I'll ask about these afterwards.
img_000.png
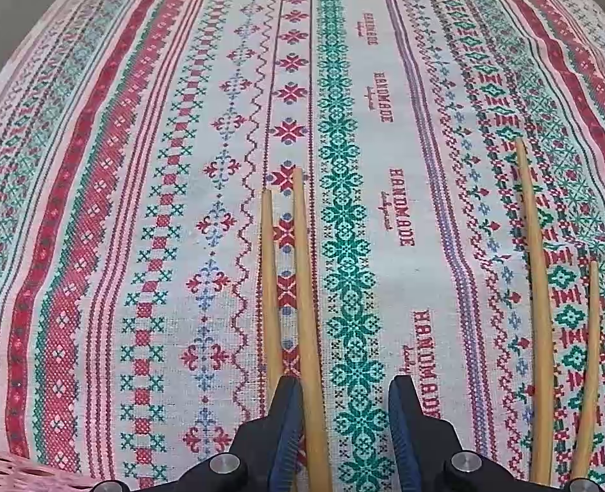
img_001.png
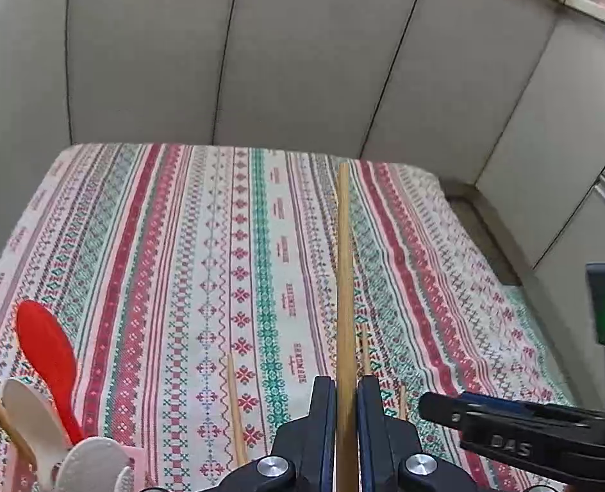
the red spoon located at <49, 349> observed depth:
13 centimeters
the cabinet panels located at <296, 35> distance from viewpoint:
83 centimeters
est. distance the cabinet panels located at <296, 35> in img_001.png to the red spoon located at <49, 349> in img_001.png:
88 centimeters
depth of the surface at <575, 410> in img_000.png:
12 centimeters
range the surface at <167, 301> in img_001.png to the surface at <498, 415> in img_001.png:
30 centimeters
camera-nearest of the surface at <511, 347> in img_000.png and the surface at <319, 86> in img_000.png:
the surface at <511, 347> in img_000.png
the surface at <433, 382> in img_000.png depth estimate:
13 centimeters
